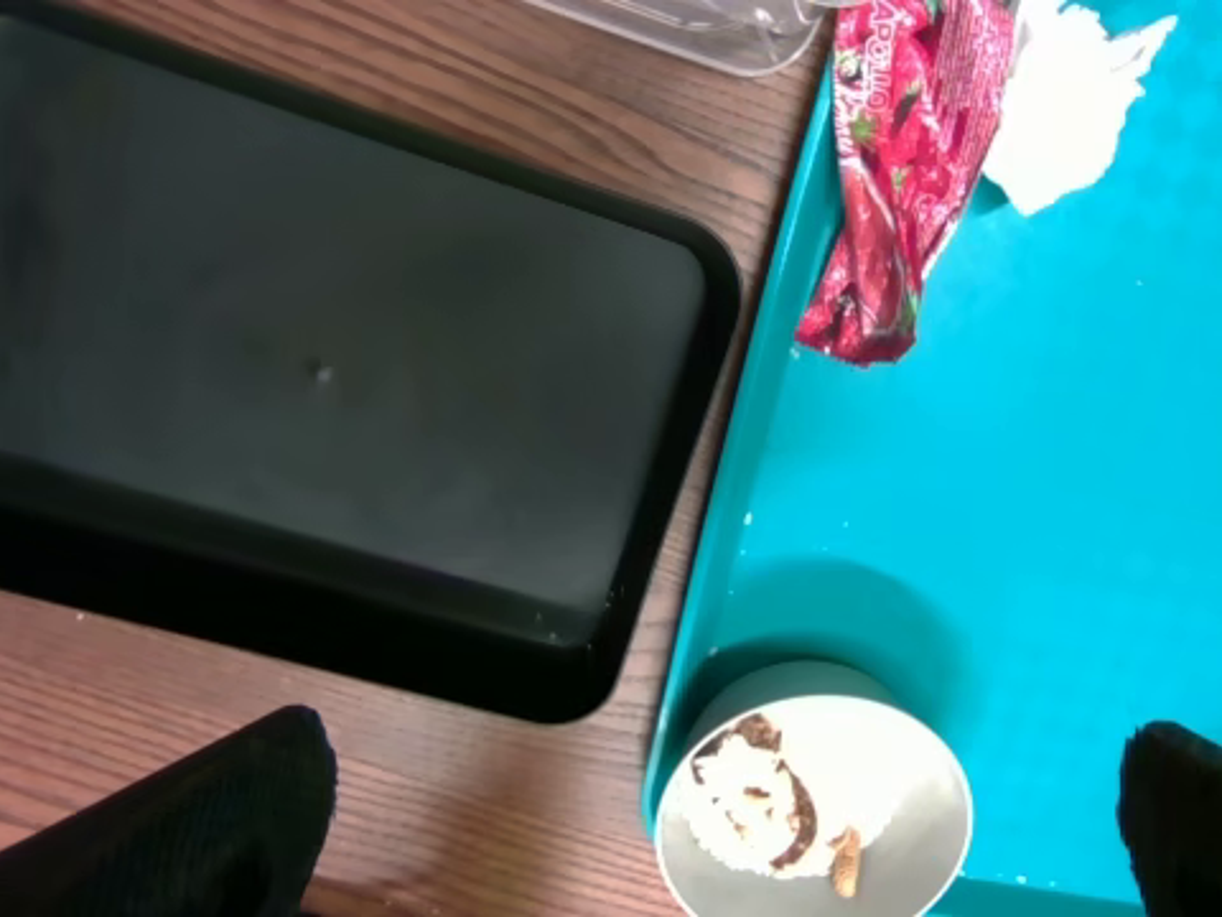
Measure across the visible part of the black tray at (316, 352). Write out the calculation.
True span ≈ 19.3 cm
Opposite edges: (207, 639), (339, 105)
Span in pixels = √((339 − 207)² + (639 − 105)²) = 550 px
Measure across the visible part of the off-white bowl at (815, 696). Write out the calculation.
True span ≈ 11.9 cm
Opposite edges: (665, 789), (968, 789)
Span in pixels = 968 − 665 = 303 px
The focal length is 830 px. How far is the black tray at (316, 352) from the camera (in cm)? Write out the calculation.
Distance = focal length × true span / span in pixels = 830 × 19.3 / 550 = 29.1 cm
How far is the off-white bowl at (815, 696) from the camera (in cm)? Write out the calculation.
Distance = focal length × true span / span in pixels = 830 × 11.9 / 303 = 32.6 cm
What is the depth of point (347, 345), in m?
0.29
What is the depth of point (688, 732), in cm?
35.0
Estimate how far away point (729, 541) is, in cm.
32.7
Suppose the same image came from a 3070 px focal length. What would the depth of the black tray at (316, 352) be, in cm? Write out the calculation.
Distance = focal length × true span / span in pixels = 3070 × 19.3 / 550 = 107.7 cm
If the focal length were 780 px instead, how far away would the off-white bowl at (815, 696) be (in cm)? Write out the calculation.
Distance = focal length × true span / span in pixels = 780 × 11.9 / 303 = 30.6 cm
